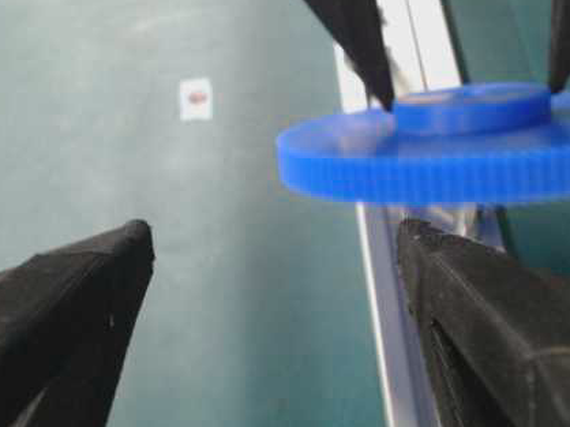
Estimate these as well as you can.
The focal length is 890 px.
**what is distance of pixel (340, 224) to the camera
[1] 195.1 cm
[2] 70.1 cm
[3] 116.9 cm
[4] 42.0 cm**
[4] 42.0 cm

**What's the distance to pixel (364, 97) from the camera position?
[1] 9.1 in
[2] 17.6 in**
[2] 17.6 in

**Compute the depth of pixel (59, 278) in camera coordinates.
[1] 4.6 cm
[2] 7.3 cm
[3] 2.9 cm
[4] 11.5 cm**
[4] 11.5 cm

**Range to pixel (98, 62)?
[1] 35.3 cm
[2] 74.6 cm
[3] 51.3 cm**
[3] 51.3 cm

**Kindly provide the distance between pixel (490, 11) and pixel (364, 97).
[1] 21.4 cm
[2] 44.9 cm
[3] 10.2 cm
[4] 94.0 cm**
[3] 10.2 cm

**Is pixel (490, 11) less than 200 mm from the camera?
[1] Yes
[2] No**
[2] No

